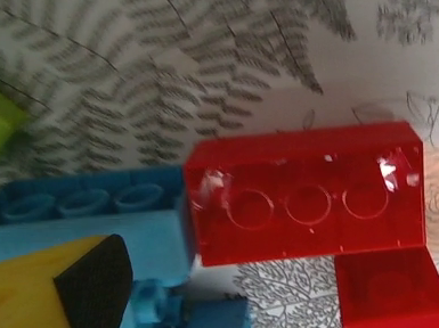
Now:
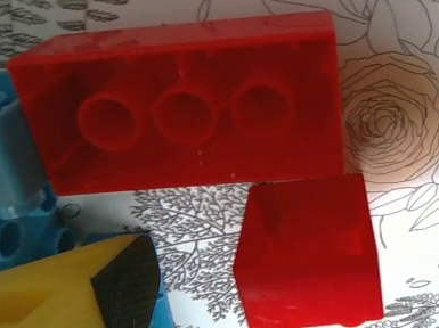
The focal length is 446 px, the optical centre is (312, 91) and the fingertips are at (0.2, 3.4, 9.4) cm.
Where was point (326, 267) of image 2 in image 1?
[414, 319]
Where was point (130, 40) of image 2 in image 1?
[271, 147]
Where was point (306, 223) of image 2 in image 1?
[390, 285]
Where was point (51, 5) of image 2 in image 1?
[193, 116]
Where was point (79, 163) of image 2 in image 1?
[223, 241]
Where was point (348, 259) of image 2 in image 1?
[431, 312]
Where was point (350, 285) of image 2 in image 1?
out of view
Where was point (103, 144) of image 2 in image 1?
[244, 225]
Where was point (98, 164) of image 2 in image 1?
[238, 241]
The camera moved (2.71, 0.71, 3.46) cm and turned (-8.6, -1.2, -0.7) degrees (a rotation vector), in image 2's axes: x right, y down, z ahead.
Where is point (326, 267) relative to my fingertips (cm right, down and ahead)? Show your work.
Same point in image 1: (414, 319)
Lens distortion: small
With the camera's turn undone = (414, 319) rotated by (8.6, 1.2, 0.7) degrees = (415, 242)
Parallax in x = 415 - 326 = 89 px
Pixels from centre = 415 - 312 = 103 px
Depth = (focal length * move right - pixels from centre * move ahead) / parallax = (446 * 2.71 - 103 * 3.46) / 89 = (1208.66 - 356.38) / 89 = 852.28 / 89 = 9.6 cm
Right of the camera = (x - centre x) * depth / focal length = (326 - 312) * 9.6 / 446 = 0.3 cm
Down from the camera = (y - centre y) * depth / focal length = (267 - 91) * 9.6 / 446 = 3.8 cm
Offset = (right, down, depth) - fingertips = (0.3, 3.8, 9.6) - (0.2, 3.4, 9.4) = (0.1, 0.4, 0.2) cm
Between the fingers? yes
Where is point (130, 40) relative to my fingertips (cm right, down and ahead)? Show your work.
Same point in image 1: (271, 147)
Lens distortion: small
With the camera's turn undone = (271, 147) rotated by (8.6, 1.2, 0.7) degrees = (280, 79)
Parallax in x = 280 - 130 = 150 px
Pixels from centre = 280 - 312 = -32 px
Depth = (focal length * move right - pixels from centre * move ahead) / parallax = (446 * 2.71 - (-32) * 3.46) / 150 = (1208.66 - (-110.72)) / 150 = 1319.38 / 150 = 8.8 cm
Right of the camera = (x - centre x) * depth / focal length = (130 - 312) * 8.8 / 446 = -3.6 cm
Down from the camera = (y - centre y) * depth / focal length = (40 - 91) * 8.8 / 446 = -1.0 cm
Offset = (right, down, depth) - fingertips = (-3.6, -1.0, 8.8) - (0.2, 3.4, 9.4) = (-3.8, -4.4, -0.6) cm
Between the fingers? no
